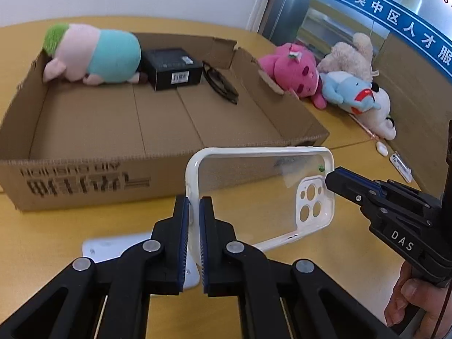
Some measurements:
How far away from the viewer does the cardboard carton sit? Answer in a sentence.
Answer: I'd say 275 millimeters.
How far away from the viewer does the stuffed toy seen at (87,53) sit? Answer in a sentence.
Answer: I'd say 319 millimeters.
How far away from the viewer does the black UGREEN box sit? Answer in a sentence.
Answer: I'd say 392 millimeters.
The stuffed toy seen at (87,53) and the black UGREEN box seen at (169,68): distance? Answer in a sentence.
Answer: It's about 149 millimeters.
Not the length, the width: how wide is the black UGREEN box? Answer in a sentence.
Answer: My estimate is 116 millimeters.
